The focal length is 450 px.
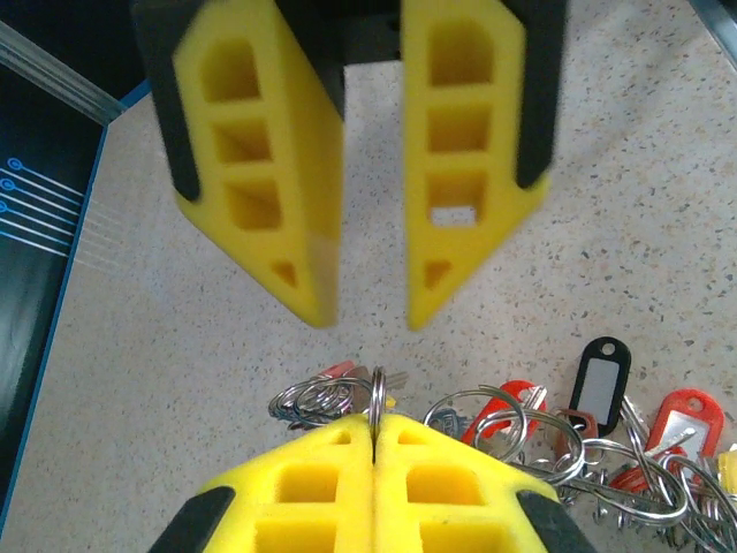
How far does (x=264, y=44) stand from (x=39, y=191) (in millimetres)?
740

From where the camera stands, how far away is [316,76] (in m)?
0.100

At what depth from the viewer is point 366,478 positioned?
0.065 metres

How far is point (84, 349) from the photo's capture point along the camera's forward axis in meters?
0.507

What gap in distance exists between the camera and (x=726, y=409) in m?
0.188

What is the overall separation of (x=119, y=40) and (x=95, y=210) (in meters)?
0.269

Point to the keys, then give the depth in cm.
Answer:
(679, 421), 19.3 cm

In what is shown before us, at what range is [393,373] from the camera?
28.1 centimetres

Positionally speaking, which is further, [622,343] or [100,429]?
[100,429]

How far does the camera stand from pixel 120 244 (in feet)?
1.804

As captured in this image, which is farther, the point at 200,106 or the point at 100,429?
the point at 100,429

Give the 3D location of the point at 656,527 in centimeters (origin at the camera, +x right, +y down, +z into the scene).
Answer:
(11.1, 9.7, 17.1)

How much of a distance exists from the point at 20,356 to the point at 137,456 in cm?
30.4

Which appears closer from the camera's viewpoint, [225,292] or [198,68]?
[198,68]

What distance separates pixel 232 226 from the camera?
0.086m

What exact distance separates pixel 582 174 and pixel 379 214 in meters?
0.139

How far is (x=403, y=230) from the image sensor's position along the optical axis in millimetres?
317

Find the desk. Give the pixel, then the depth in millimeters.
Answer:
(645,230), 230 millimeters

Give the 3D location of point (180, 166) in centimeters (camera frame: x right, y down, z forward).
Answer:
(-3.5, -2.1, 8.4)
